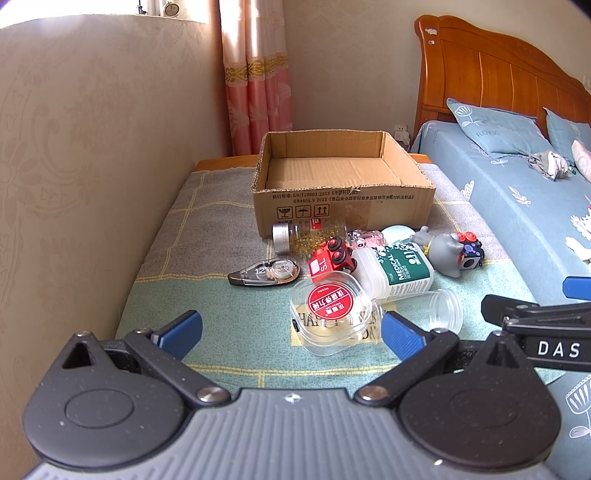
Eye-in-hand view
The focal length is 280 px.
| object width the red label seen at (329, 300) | 4.4 cm |
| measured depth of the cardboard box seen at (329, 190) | 33.8 cm |
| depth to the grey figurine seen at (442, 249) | 30.1 cm |
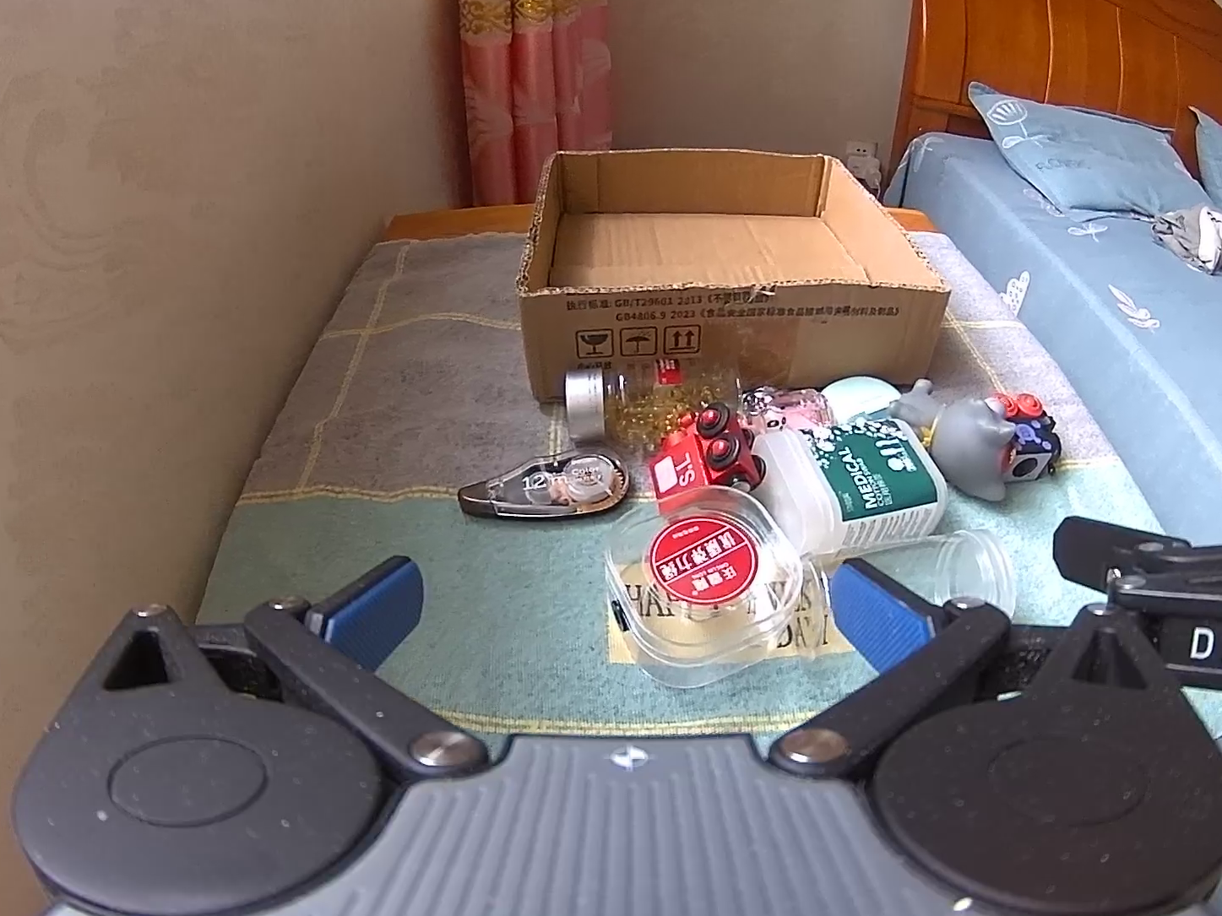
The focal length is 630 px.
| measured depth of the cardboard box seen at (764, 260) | 47.8 cm |
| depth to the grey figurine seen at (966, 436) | 29.4 cm |
